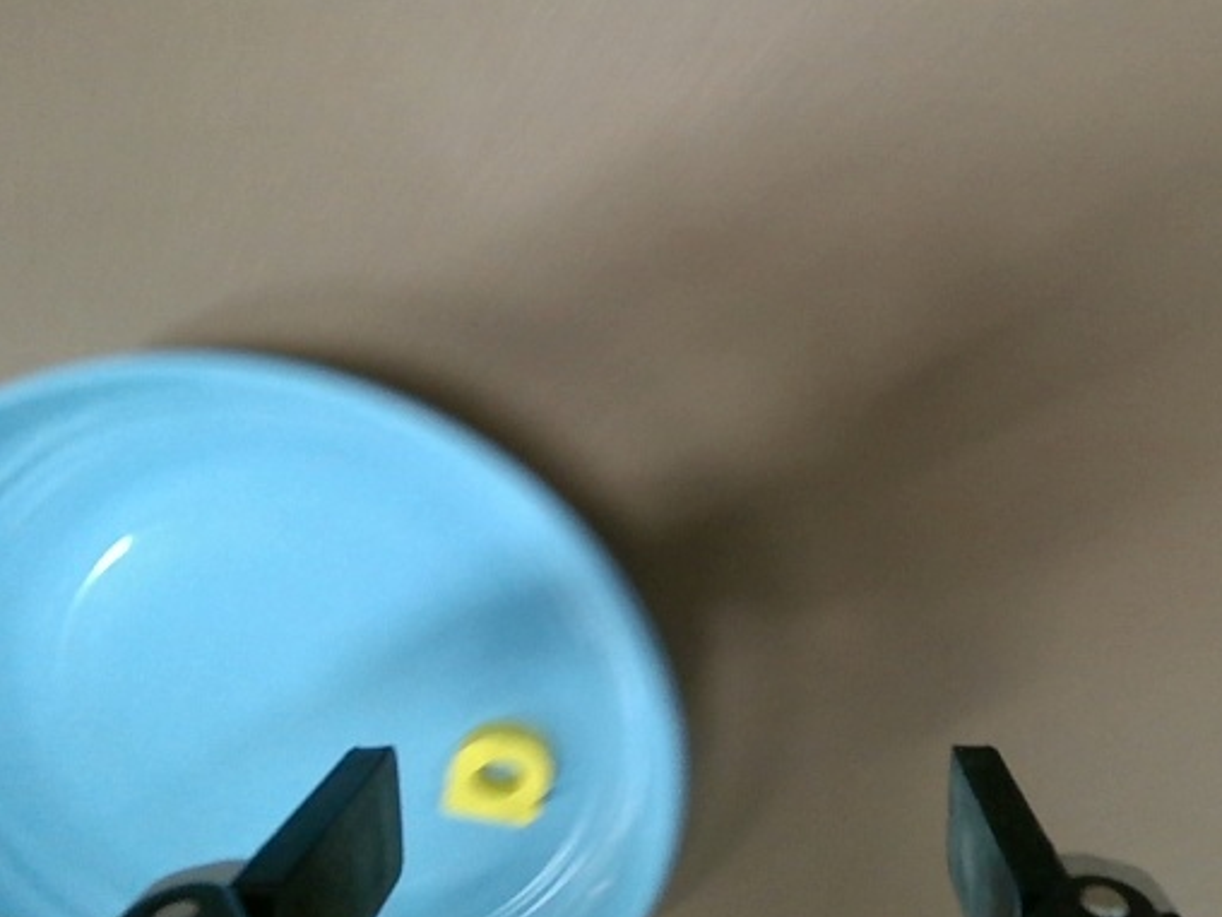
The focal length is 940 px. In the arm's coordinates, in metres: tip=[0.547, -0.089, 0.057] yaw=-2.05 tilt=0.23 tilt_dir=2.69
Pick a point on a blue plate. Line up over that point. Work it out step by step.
Blue plate: at (244, 566)
Spot straight below the gripper: (690, 590)
Error right in the picture ≈ -0.104 m
Error up in the picture ≈ 0.011 m
Picture right, in the arm's axes = (cos(yaw), sin(yaw)) = (cos(-2.05), sin(-2.05)) = (-0.461, -0.887)
Picture up, in the arm's axes = (-sin(yaw), cos(yaw)) = (0.887, -0.461)
Move = error right · picture right + error up · picture up = -0.104 · (-0.461, -0.887) + 0.011 · (0.887, -0.461) = (0.058, 0.087) m
New position = tip + move = (0.547, -0.089) + (0.058, 0.087) = (0.605, -0.002) m
Length of the move = √(0.058² + 0.087²) = 0.105 m
Lined up before moving (within 0.02 m)? 0.105 ≥ 0.02, so no
